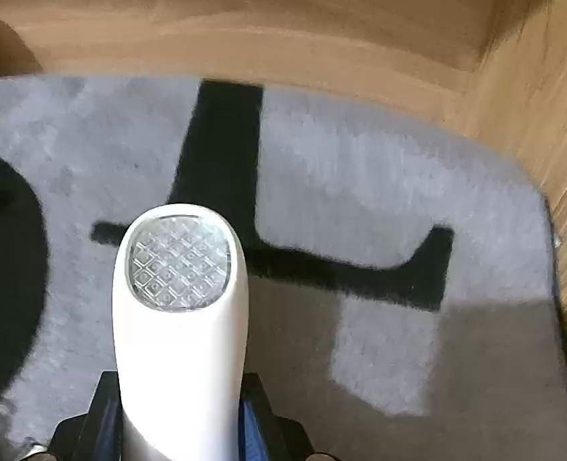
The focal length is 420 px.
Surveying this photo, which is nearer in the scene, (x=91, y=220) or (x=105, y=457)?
(x=105, y=457)

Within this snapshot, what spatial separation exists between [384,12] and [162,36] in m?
0.17

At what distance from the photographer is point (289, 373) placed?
0.15 metres

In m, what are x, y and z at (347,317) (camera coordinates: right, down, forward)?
(0.028, 0.035, 0.170)

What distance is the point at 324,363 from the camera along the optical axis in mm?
153

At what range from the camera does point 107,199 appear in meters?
0.18

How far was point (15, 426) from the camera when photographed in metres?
0.11

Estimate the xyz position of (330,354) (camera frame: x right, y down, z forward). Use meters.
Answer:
(0.019, 0.047, 0.156)

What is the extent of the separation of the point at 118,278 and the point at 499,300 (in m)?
0.18

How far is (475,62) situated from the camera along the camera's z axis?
30.3cm

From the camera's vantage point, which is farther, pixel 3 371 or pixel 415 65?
pixel 415 65

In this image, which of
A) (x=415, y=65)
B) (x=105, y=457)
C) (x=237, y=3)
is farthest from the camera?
(x=415, y=65)

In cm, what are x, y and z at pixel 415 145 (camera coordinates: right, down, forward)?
(8.5, -5.4, 25.1)

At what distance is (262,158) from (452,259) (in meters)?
0.11

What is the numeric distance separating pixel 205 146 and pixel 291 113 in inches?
2.45

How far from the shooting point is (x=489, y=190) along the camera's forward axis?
0.23 m

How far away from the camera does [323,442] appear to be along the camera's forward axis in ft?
0.43

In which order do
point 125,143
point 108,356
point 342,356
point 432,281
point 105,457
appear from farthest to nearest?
point 125,143, point 432,281, point 342,356, point 108,356, point 105,457

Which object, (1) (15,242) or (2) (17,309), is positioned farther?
(1) (15,242)

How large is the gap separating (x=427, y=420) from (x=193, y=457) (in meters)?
0.10

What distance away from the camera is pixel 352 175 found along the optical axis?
227 mm

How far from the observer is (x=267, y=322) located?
16.0 centimetres

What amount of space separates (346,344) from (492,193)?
0.460 feet
